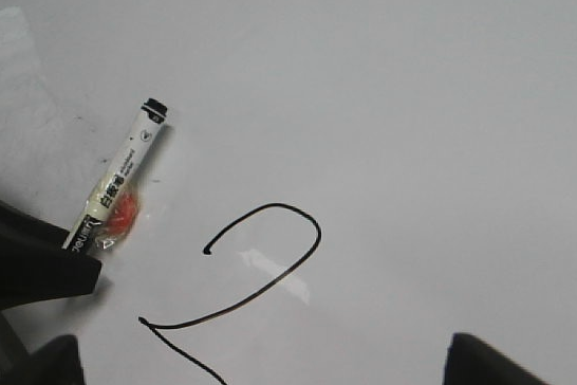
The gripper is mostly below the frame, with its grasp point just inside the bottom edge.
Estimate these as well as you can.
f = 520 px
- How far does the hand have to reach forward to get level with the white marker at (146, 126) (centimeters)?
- 22.1 centimeters.
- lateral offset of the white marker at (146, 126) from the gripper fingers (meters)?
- 0.074 meters left.
